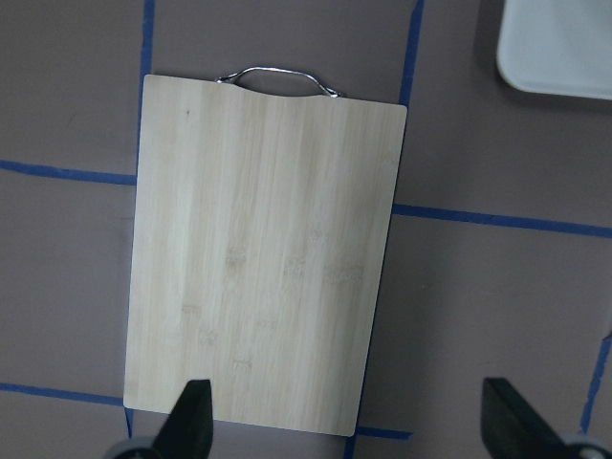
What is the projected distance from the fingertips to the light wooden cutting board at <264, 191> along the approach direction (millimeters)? 268 mm
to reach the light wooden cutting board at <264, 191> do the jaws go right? No
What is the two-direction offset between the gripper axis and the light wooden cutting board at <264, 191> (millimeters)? Left 56 mm; up 65 mm
